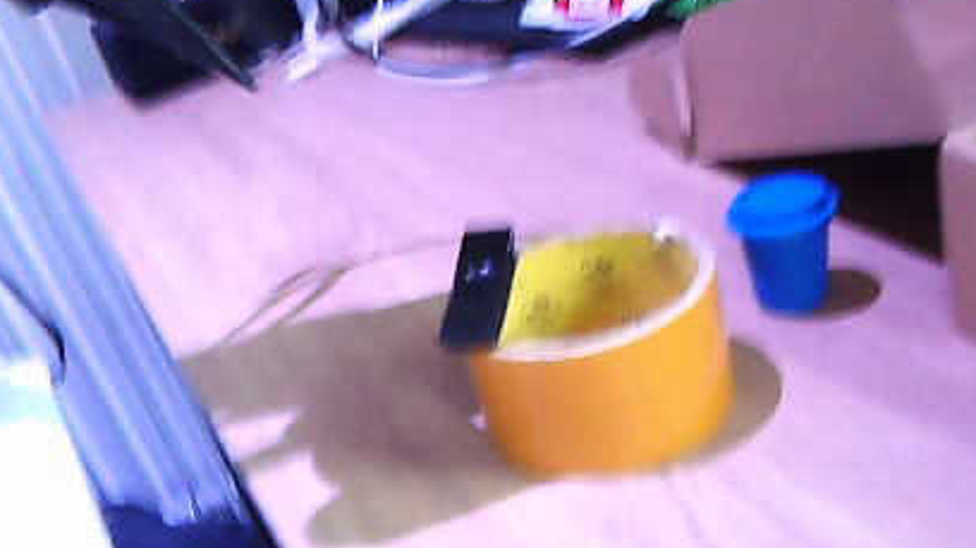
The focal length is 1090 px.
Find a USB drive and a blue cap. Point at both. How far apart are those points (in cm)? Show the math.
USB drive: at (482, 288), depth ≈ 34.9 cm
Blue cap: at (783, 202), depth ≈ 37.7 cm
Difference across the image ≈ 11.0 cm
Depth difference = 37.7 - 34.9 = 2.8 cm
Straight-line distance = √(difference across the image² + depth difference²) = √(11.0² + 2.8²) = 11.4 cm
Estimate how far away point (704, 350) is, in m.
0.334
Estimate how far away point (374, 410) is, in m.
0.418
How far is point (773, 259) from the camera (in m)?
0.379
